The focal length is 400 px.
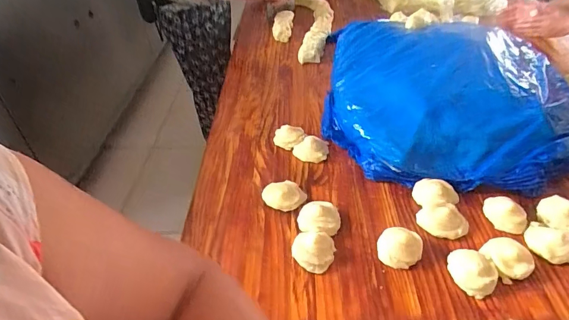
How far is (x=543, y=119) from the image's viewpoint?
0.85 meters

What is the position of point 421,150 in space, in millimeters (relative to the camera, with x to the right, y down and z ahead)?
(290, -20, 832)

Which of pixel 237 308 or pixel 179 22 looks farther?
pixel 179 22

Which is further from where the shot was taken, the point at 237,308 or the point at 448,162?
the point at 448,162

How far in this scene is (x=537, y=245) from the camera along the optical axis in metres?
0.71

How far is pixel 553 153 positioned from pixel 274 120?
2.108 ft

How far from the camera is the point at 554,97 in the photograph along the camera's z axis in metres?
0.91

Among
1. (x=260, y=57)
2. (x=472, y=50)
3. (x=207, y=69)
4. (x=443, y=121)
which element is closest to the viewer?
(x=443, y=121)

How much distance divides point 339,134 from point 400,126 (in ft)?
0.56

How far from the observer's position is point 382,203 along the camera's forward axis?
2.755 feet

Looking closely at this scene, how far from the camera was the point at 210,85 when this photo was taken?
164.0 cm

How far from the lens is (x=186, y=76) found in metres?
1.73

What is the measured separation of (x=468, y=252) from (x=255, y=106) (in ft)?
2.27

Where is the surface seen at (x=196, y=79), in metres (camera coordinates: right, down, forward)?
(-0.366, -0.336, 1.672)

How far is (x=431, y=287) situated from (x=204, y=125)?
60.09 inches

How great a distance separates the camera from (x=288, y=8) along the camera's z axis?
1.56m

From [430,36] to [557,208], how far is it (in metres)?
0.57

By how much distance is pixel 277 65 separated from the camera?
4.314ft

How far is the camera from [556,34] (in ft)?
4.48

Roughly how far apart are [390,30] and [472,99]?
396 mm

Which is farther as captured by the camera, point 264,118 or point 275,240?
point 264,118

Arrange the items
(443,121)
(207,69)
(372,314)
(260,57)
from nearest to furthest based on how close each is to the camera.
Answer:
(372,314), (443,121), (260,57), (207,69)

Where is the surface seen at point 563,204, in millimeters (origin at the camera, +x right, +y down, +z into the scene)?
(539, 86, 748)
